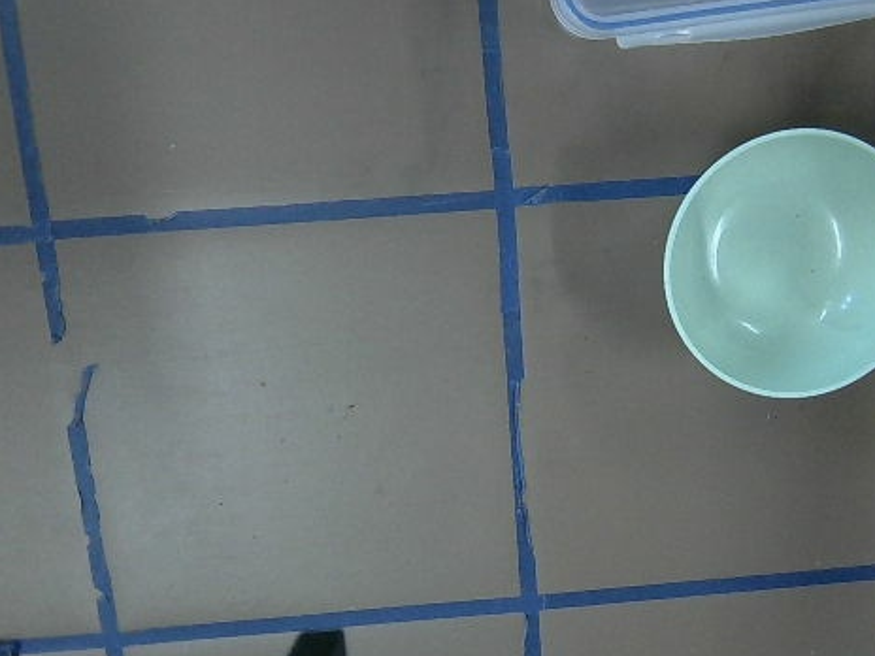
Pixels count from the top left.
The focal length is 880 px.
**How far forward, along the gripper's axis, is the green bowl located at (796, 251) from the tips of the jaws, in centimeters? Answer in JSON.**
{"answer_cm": 33.9}

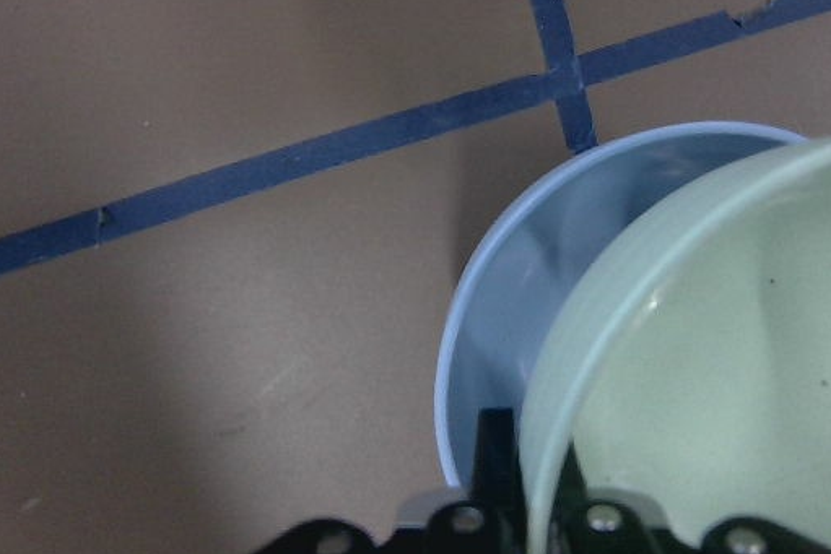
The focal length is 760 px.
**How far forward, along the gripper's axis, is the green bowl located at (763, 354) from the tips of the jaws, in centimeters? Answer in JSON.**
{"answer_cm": 3.0}

